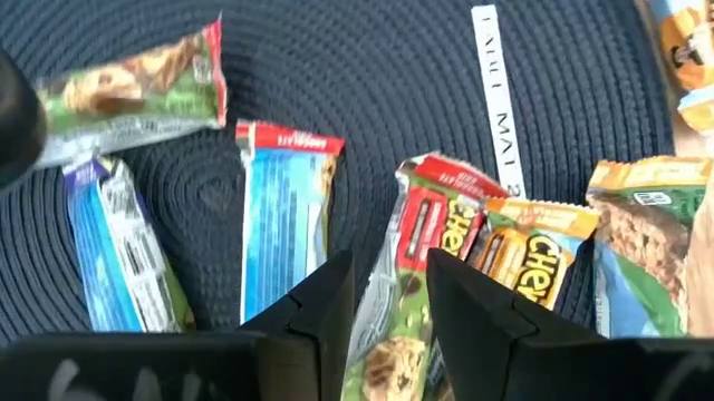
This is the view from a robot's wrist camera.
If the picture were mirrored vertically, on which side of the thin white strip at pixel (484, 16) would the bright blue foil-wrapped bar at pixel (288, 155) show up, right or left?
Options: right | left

left

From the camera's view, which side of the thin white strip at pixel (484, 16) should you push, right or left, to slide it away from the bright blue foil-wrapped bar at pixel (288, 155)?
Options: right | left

left

